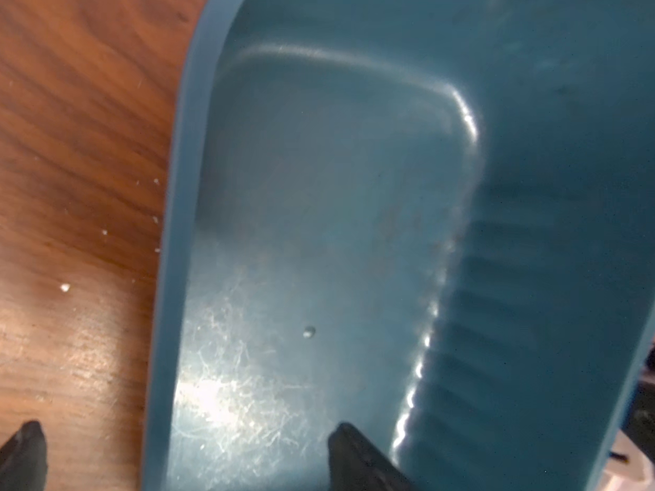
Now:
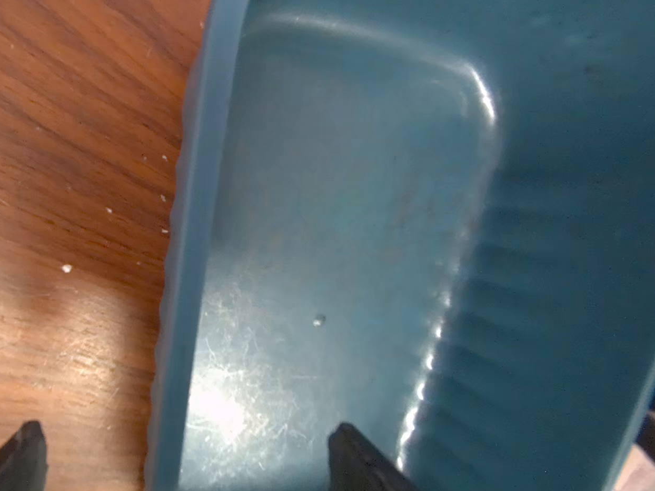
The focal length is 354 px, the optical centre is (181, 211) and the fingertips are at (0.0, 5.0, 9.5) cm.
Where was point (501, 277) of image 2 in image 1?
[485, 288]
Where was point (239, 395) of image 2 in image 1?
[232, 405]
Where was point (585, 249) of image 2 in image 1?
[563, 263]
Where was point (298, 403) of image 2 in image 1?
[290, 412]
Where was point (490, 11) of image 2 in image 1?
[465, 38]
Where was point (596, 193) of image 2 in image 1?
[573, 209]
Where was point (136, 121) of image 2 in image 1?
[128, 147]
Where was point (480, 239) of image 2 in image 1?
[466, 251]
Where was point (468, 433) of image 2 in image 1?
[457, 439]
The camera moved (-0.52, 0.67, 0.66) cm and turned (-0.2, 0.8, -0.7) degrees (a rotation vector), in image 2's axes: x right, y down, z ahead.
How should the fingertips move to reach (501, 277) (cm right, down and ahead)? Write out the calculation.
Match in image 1: (485, 288)
Lens distortion: small
Without the rotation = (485, 288) rotated by (0.2, -0.8, 0.7) degrees = (475, 289)
Shift in x = 475 − 501 = -26 px
Pixels from centre = 475 − 181 = 294 px
Depth = (focal length × move right − pixels from centre × move ahead) / shift = (354 × (-0.52) − 294 × 0.66) / (-26) = (-184.08 − 194.04) / (-26) = -378.12 / (-26) = 14.5 cm
Right of the camera ≈ 13.1 cm
Down from the camera ≈ 2.5 cm
From the fingertips = (right, down, depth) − fingertips = (13.1, 2.5, 14.5) − (0.0, 5.0, 9.5) = (13.1, -2.5, 5.0) cm
Between the fingers? no
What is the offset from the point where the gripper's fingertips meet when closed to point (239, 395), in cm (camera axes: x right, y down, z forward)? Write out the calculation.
Match in image 1: (232, 405)
Lens distortion: small
Without the rotation = (232, 405) rotated by (0.2, -0.8, 0.7) degrees = (225, 404)
Shift in x = 225 − 239 = -14 px
Pixels from centre = 225 − 181 = 44 px
Depth = (focal length × move right − pixels from centre × move ahead) / shift = (354 × (-0.52) − 44 × 0.66) / (-14) = (-184.08 − 29.04) / (-14) = -213.12 / (-14) = 15.2 cm
Right of the camera ≈ 2.5 cm
Down from the camera ≈ 7.4 cm
From the fingertips = (right, down, depth) − fingertips = (2.5, 7.4, 15.2) − (0.0, 5.0, 9.5) = (2.5, 2.4, 5.7) cm
Between the fingers? no
